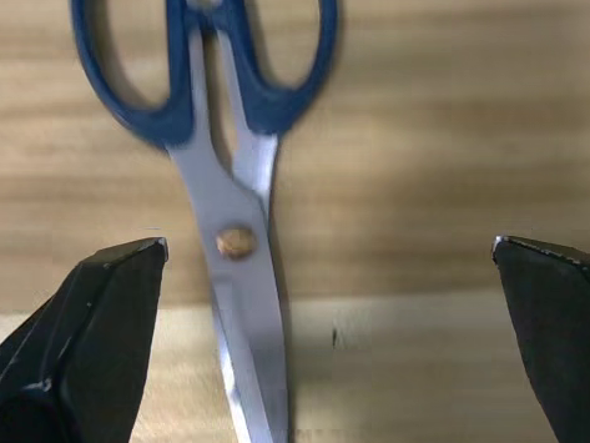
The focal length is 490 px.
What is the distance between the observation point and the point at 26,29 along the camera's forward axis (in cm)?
14.8

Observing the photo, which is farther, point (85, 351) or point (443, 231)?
point (443, 231)

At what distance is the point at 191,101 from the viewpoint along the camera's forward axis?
0.458 ft

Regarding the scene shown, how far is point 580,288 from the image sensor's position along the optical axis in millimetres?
76

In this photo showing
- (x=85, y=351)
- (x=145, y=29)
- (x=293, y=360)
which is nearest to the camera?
(x=85, y=351)

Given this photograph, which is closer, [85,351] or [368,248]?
[85,351]

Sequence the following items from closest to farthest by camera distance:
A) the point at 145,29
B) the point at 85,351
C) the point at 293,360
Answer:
the point at 85,351, the point at 293,360, the point at 145,29

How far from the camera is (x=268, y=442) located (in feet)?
0.398

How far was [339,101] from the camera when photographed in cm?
14.4

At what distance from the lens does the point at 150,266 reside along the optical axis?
0.314 feet

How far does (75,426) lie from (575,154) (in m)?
0.141

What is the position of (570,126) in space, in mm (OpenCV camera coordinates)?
(80, -28, 142)

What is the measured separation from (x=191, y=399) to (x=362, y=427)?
0.044 m

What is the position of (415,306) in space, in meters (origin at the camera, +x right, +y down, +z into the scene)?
(0.032, 0.022, 0.130)

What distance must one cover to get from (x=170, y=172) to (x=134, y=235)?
20mm

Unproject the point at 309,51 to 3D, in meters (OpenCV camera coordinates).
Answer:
(0.004, -0.051, 0.147)

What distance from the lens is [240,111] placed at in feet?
0.460

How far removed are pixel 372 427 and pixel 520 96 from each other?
10.3 cm

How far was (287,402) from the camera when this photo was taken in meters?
0.125

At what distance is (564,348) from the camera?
8.0 centimetres

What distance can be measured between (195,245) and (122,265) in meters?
0.052

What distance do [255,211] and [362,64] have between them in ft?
0.183

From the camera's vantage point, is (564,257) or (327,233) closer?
(564,257)
